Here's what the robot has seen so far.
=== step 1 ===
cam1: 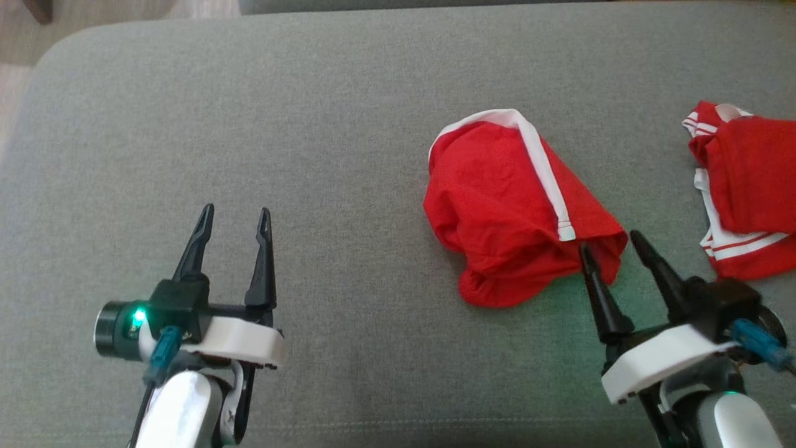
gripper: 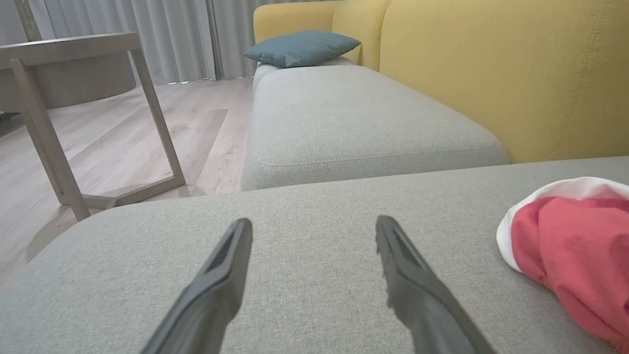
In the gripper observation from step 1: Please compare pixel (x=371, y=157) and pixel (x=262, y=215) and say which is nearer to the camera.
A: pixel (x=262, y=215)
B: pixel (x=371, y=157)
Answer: A
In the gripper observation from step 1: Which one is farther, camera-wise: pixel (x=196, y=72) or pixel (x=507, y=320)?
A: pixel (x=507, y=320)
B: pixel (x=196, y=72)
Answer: B
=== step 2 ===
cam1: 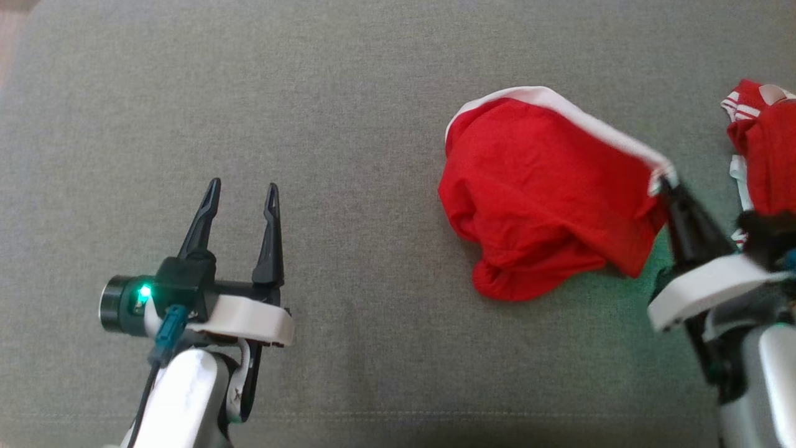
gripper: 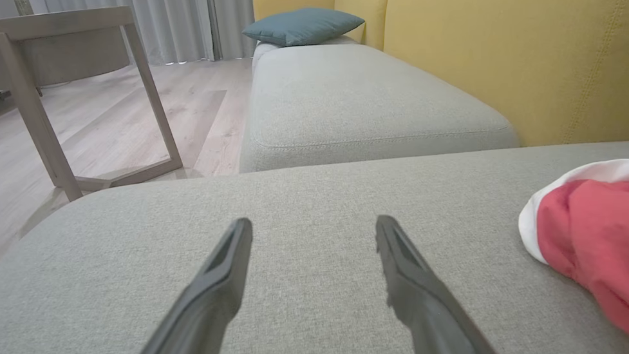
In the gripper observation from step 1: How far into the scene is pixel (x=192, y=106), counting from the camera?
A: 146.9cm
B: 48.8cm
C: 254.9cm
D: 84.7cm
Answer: C
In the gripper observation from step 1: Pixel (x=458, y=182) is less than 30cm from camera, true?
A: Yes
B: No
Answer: B
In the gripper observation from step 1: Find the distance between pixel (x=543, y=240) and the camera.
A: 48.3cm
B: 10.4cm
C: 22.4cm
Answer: C
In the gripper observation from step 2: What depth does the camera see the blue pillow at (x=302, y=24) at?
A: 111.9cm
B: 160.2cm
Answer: B
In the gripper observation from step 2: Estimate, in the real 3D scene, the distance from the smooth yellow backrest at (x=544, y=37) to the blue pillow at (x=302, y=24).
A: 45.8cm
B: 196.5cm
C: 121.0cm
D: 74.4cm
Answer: C
